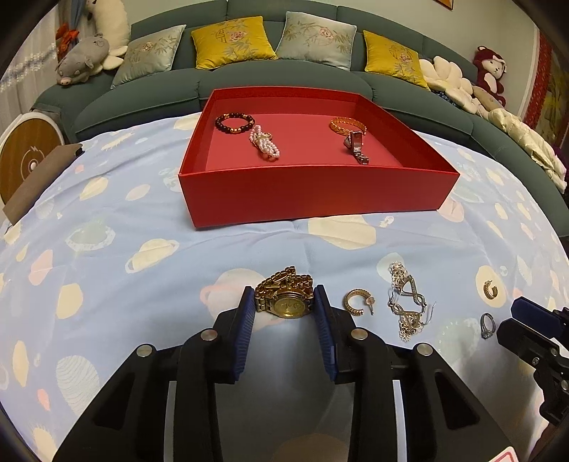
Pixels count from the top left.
<question>Guess how far the gold-tone wristwatch at column 287, row 295 is from the lens. Answer in cm. Digits only.</question>
<answer>11.6</answer>
<question>Quick check: width of the gold-tone wristwatch at column 287, row 295 in cm? Digits only.</question>
<answer>3.2</answer>
